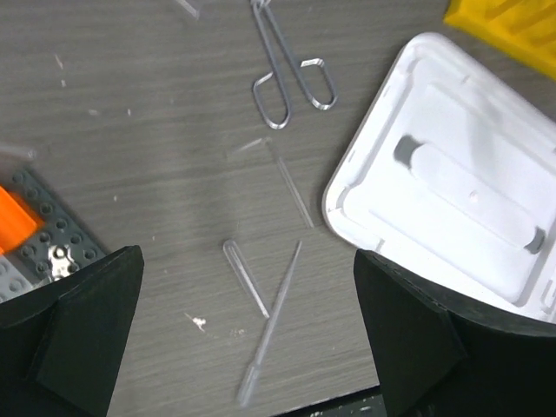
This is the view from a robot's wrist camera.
The point at (445,278) is how far from the camera in centimeters?
Looking through the camera, the point at (445,278) is about 38.4cm away.
What's the camera depth reading for the point at (316,125) in centimeters?
The camera is separated from the point at (316,125) by 35.4cm.
Compare the point at (550,182) with the point at (166,147): which one is closer to the camera?
Measured from the camera, the closer of the point at (550,182) and the point at (166,147) is the point at (166,147).
How far from the camera would you say the point at (539,169) is in centimeters?
The range from the camera to the point at (539,169) is 42.3cm.
What's the range from the camera to the point at (263,353) in centimeters?
The camera is separated from the point at (263,353) by 33.6cm.
Could you estimate how far the point at (48,389) is from the camera in centimeters?
The z-distance from the camera to the point at (48,389) is 7.8cm.
The point at (48,389) and the point at (445,278): distance in centimeters?
In the real scene, the point at (48,389) and the point at (445,278) are separated by 37.6cm, point to point.
